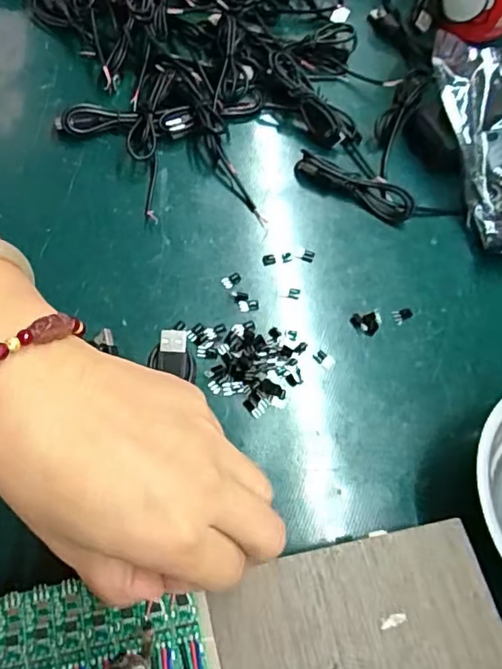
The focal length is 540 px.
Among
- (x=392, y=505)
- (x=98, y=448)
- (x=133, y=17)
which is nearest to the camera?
(x=98, y=448)

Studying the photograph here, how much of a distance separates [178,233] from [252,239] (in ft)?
0.161

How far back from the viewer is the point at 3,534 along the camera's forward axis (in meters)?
0.257

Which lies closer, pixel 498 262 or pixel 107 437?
pixel 107 437

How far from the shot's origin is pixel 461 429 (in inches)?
13.14

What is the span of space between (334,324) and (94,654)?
0.711 ft

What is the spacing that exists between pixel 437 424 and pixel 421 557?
0.284 ft

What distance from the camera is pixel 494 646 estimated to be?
0.260m

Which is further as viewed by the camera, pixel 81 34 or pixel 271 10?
pixel 271 10

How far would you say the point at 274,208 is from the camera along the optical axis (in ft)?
1.205

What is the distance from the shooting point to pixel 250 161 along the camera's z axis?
37.9cm

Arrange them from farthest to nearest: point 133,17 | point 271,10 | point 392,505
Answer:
point 271,10
point 133,17
point 392,505

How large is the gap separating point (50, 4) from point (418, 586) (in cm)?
45.4

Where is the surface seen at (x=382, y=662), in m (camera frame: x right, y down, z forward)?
(0.051, 0.137, 0.247)

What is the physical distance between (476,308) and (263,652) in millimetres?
245

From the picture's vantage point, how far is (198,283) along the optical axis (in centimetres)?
33.4

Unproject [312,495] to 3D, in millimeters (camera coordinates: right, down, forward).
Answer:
(29, 85, 301)

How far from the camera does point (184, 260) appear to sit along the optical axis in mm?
338

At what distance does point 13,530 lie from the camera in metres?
0.259

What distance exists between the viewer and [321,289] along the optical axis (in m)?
0.350

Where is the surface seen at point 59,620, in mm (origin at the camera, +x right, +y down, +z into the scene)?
(-83, 120, 223)

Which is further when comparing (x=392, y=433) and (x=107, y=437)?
(x=392, y=433)

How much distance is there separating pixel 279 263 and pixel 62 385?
200 millimetres
